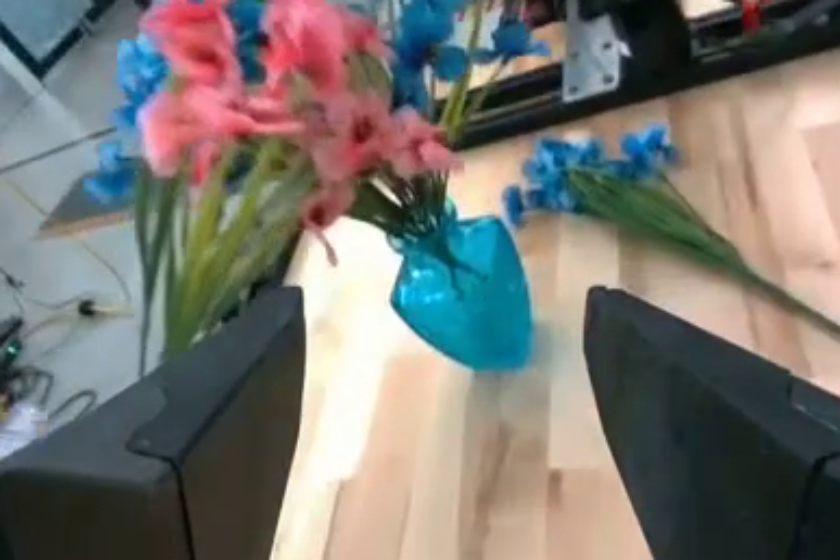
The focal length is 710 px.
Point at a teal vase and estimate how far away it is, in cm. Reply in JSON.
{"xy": [461, 302], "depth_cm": 43.5}
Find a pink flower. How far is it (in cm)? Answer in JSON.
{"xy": [187, 24], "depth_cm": 24.9}
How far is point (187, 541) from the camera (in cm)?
6.1
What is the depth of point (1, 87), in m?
5.486
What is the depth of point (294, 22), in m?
0.261
